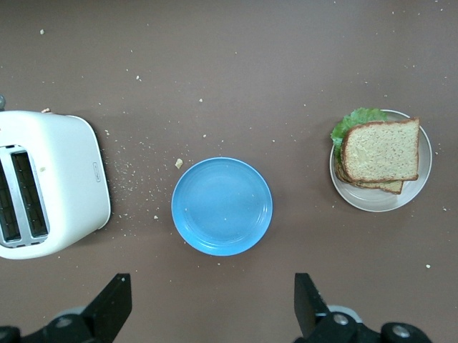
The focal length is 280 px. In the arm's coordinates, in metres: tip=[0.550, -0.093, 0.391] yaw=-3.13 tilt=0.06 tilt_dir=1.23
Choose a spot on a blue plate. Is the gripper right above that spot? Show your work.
Blue plate: at (222, 198)
Going straight down, the gripper lands at: (230, 177)
Offset right in the picture ≈ -0.017 m
Offset up in the picture ≈ -0.042 m
Picture right, in the arm's axes = (cos(yaw), sin(yaw)) = (cos(-3.13), sin(-3.13)) = (-1.000, -0.012)
Picture up, in the arm's axes = (-sin(yaw), cos(yaw)) = (0.012, -1.000)
Move = offset right · picture right + offset up · picture up = -0.017 · (-1.000, -0.012) + (-0.042) · (0.012, -1.000) = (0.016, 0.042) m
New position = tip + move = (0.550, -0.093) + (0.016, 0.042) = (0.566, -0.051) m
Length of the move = √(0.016² + 0.042²) = 0.045 m
Lined up (within 0.02 m)? 0.045 ≥ 0.02, so no
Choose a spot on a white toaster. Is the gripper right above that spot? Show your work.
White toaster: at (54, 198)
Going straight down, the gripper lands at: (230, 177)
Offset right in the picture ≈ -0.253 m
Offset up in the picture ≈ -0.001 m
Picture right, in the arm's axes = (cos(yaw), sin(yaw)) = (cos(-3.13), sin(-3.13)) = (-1.000, -0.012)
Picture up, in the arm's axes = (-sin(yaw), cos(yaw)) = (0.012, -1.000)
Move = offset right · picture right + offset up · picture up = -0.253 · (-1.000, -0.012) + (-0.001) · (0.012, -1.000) = (0.253, 0.004) m
New position = tip + move = (0.550, -0.093) + (0.253, 0.004) = (0.803, -0.089) m
Length of the move = √(0.253² + 0.004²) = 0.253 m
Lined up (within 0.02 m)? 0.253 ≥ 0.02, so no
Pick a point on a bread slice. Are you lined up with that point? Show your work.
Bread slice: at (379, 153)
Going straight down, the gripper lands at: (230, 177)
Offset right in the picture ≈ 0.273 m
Offset up in the picture ≈ 0.046 m
Picture right, in the arm's axes = (cos(yaw), sin(yaw)) = (cos(-3.13), sin(-3.13)) = (-1.000, -0.012)
Picture up, in the arm's axes = (-sin(yaw), cos(yaw)) = (0.012, -1.000)
Move = offset right · picture right + offset up · picture up = 0.273 · (-1.000, -0.012) + 0.046 · (0.012, -1.000) = (-0.272, -0.049) m
New position = tip + move = (0.550, -0.093) + (-0.272, -0.049) = (0.278, -0.142) m
Length of the move = √((-0.272)² + (-0.049)²) = 0.276 m
Lined up (within 0.02 m)? 0.276 ≥ 0.02, so no
